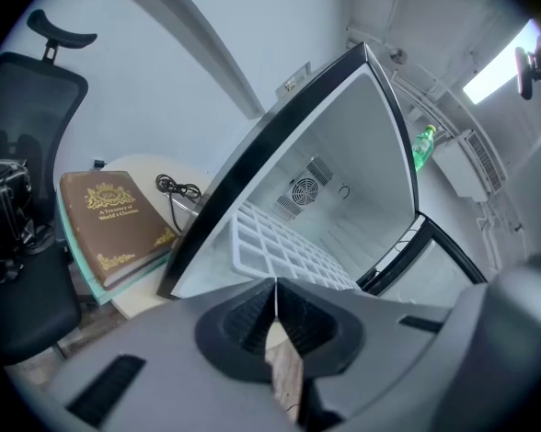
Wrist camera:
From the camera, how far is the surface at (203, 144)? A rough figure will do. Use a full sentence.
The distance between the camera and the surface at (203, 144) comes out to 1131 mm.
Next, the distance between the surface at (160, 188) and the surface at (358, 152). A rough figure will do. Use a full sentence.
From the surface at (160, 188) to the surface at (358, 152) it is 595 mm.
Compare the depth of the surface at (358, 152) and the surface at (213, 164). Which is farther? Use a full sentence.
For the surface at (358, 152) versus the surface at (213, 164), the deeper object is the surface at (213, 164).
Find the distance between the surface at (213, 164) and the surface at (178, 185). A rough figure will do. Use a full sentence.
The actual distance between the surface at (213, 164) and the surface at (178, 185) is close to 1102 mm.
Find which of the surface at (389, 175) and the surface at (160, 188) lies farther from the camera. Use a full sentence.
Of the surface at (389, 175) and the surface at (160, 188), the more remote from the camera is the surface at (160, 188).
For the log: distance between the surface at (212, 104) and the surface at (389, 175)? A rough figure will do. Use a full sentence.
The straight-line distance between the surface at (212, 104) and the surface at (389, 175) is 1273 mm.
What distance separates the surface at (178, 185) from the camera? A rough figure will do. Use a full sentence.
In camera coordinates, the surface at (178, 185) has a depth of 441 mm.
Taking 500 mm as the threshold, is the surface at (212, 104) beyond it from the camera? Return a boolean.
True
